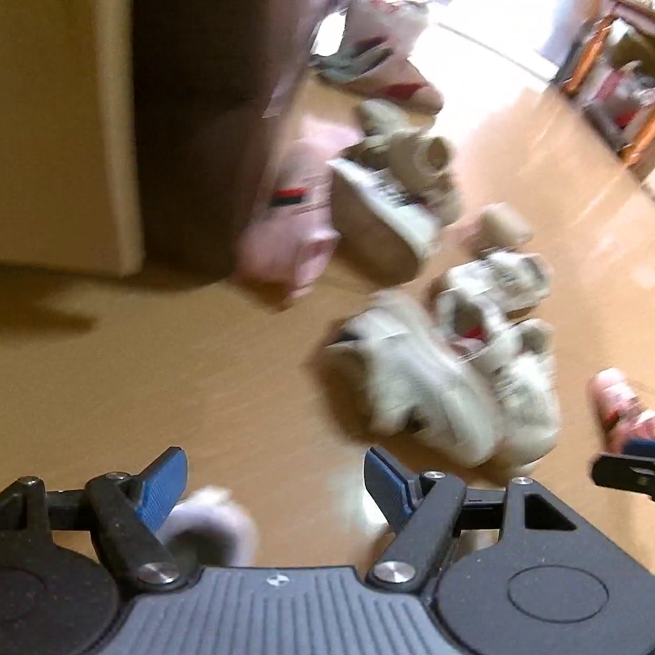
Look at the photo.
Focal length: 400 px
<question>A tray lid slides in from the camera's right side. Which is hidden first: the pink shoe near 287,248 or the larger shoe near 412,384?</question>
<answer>The larger shoe.</answer>
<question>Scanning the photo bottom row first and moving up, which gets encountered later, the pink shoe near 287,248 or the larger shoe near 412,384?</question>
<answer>The pink shoe.</answer>
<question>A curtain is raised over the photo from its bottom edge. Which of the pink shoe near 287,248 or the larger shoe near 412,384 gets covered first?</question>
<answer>The larger shoe.</answer>
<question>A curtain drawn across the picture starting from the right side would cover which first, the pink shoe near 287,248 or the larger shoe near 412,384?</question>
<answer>The larger shoe.</answer>
